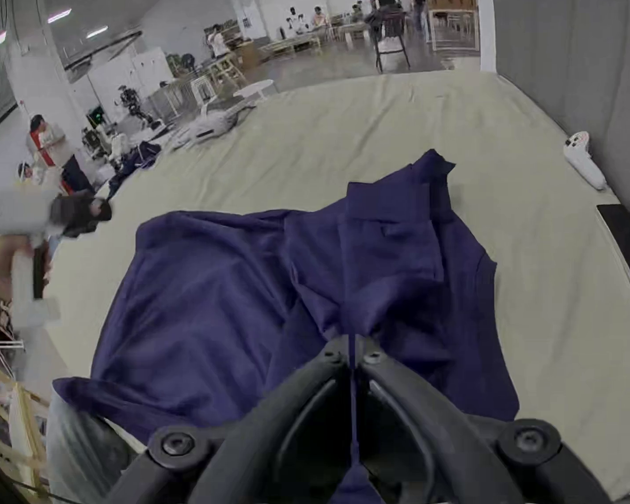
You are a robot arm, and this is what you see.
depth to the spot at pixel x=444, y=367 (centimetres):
18.0
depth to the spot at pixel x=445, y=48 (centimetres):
267.5
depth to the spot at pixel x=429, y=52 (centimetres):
262.3
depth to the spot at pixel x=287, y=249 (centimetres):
30.8
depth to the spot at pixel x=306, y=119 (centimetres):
60.7
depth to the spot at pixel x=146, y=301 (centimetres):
35.3
